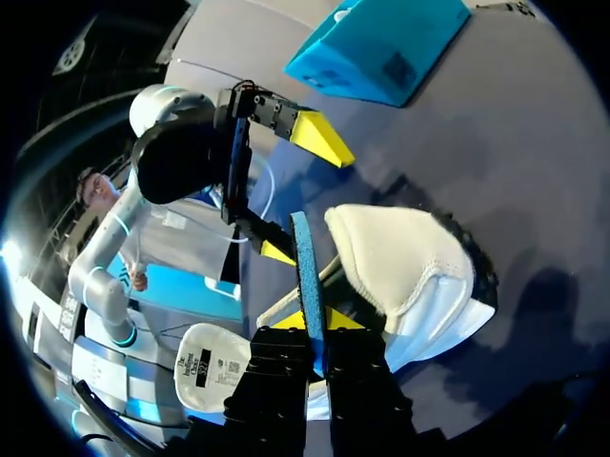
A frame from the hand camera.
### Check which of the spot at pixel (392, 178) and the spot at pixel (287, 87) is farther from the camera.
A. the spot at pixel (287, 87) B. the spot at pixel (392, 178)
A

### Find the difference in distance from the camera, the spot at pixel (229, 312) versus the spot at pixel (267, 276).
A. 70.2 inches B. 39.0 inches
A

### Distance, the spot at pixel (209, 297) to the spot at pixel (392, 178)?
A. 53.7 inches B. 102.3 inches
B

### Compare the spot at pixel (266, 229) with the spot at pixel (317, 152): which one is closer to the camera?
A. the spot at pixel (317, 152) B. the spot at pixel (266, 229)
A

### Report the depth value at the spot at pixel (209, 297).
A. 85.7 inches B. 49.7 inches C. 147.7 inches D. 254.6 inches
A

